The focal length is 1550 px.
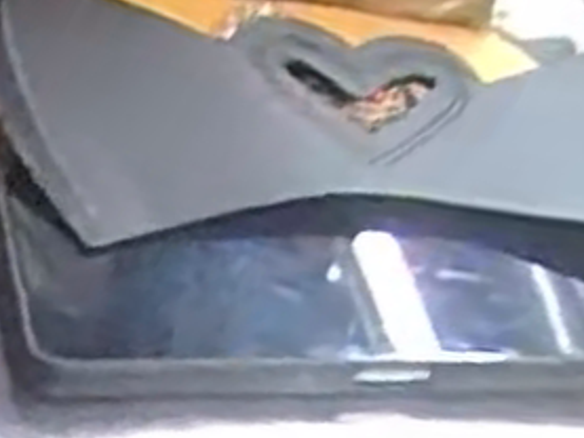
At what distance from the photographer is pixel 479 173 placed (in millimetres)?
412

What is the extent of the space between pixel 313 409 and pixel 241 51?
0.11 m

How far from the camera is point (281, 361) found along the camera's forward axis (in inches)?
14.03

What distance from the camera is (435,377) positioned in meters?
0.37

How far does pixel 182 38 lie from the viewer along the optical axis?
16.98 inches

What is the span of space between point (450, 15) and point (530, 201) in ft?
0.38

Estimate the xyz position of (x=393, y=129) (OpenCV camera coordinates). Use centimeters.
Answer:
(2.7, -2.4, 42.4)

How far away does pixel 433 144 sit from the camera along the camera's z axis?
42.1cm

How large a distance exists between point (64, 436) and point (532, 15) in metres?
0.28

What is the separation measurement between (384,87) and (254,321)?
0.323 ft

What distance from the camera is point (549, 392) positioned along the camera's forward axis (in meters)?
0.38

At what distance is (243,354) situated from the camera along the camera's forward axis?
35.6cm

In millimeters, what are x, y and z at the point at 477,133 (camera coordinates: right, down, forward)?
(50, -23, 427)

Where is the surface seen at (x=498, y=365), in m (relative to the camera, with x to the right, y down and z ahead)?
(0.049, 0.035, 0.376)

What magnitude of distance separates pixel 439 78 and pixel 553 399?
0.343ft

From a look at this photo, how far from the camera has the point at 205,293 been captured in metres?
0.37

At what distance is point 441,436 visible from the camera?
1.242 feet

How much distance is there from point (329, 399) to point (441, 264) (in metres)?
0.05
